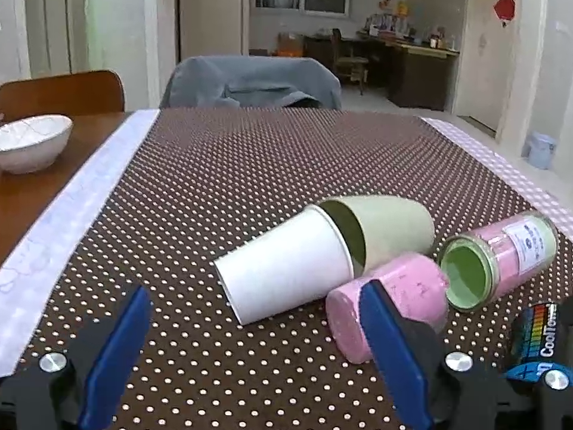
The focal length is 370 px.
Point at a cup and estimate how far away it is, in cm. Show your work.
Pixel: (301, 259)
Opposite edges: (229, 302), (342, 236)
Size in pixels = sqrt((342 - 229)^2 + (302 - 236)^2) = 131 px
True size: about 9.1 cm
Depth = focal length * true size / size in pixels = 370 * 9.1 / 131 = 25.7 cm
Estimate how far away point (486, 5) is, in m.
3.02
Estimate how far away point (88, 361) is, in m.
0.07
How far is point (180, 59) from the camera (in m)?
3.71
